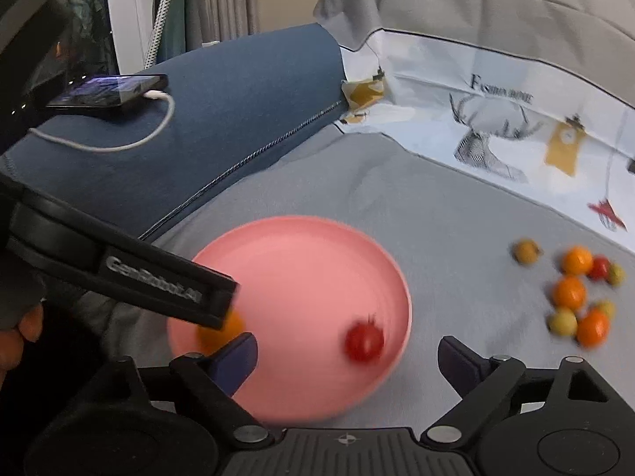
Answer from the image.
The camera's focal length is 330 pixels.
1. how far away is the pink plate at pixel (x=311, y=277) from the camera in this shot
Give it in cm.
Roughly 30 cm.
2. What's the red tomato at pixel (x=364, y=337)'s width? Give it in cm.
The red tomato at pixel (x=364, y=337): about 3 cm.
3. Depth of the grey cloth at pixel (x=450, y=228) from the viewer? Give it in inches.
14 in from the camera.
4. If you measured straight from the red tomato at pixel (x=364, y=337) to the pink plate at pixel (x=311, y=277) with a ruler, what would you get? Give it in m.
Close to 0.08 m.
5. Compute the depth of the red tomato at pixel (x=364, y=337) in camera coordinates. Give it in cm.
Approximately 24 cm.
